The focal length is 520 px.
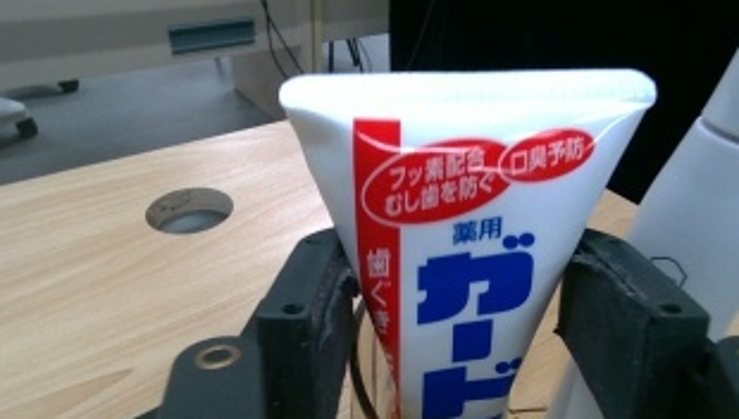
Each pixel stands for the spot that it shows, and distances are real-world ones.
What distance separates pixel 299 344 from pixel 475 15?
1.073 m

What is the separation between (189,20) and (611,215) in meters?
1.134

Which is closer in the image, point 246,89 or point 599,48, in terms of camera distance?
point 599,48

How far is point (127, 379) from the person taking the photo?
214 millimetres

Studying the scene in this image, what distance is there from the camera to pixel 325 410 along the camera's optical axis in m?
0.077

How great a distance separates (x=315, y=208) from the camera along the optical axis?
0.321 m

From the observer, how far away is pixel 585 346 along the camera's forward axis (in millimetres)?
87

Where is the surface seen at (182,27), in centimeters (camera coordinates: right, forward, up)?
(-41.7, 121.6, 40.8)

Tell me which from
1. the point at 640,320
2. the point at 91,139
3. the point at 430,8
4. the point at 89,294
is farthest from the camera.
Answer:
the point at 91,139

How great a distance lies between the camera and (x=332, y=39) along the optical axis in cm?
144.2

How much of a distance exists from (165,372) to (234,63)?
1704 mm

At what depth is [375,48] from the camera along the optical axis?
164.4 centimetres

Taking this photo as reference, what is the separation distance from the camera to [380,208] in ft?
0.247

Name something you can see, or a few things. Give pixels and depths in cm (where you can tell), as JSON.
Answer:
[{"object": "white toothbrush handle", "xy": [735, 191]}, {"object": "white toothpaste tube", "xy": [461, 248], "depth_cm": 7.8}]

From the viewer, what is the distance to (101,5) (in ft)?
3.659

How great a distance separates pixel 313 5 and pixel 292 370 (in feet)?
4.602

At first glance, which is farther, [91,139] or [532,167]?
[91,139]

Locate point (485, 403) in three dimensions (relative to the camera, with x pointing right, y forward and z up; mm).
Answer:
(22, 94, -36)
